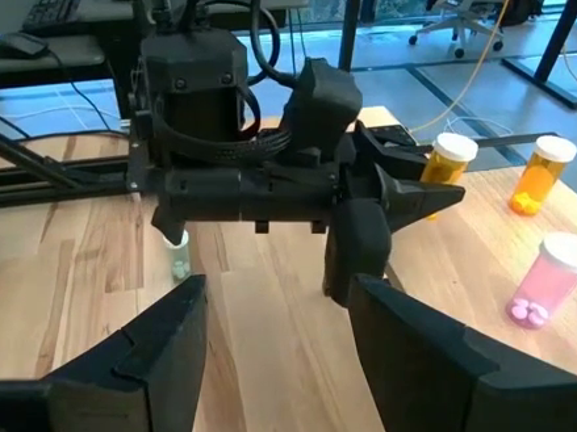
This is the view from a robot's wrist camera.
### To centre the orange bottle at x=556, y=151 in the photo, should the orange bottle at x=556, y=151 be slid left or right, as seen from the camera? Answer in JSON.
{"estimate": "left"}

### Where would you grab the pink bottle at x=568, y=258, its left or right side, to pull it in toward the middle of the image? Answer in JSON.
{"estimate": "left"}

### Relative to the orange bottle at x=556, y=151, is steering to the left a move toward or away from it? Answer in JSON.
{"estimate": "away from"}

